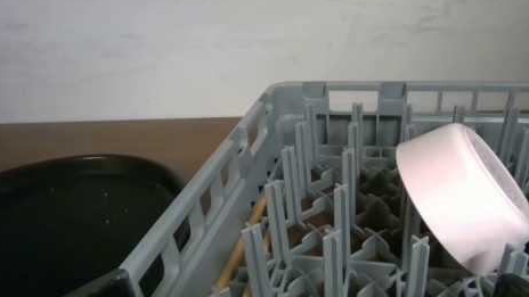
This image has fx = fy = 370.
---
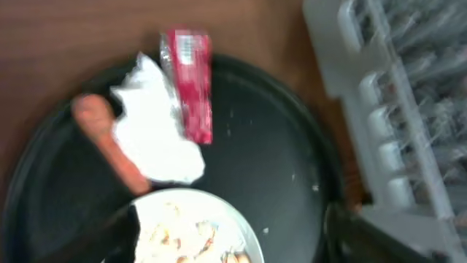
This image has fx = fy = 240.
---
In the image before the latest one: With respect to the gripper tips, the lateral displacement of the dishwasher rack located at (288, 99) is 2.9 cm left.
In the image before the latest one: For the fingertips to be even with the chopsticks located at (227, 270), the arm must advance 16.5 cm.
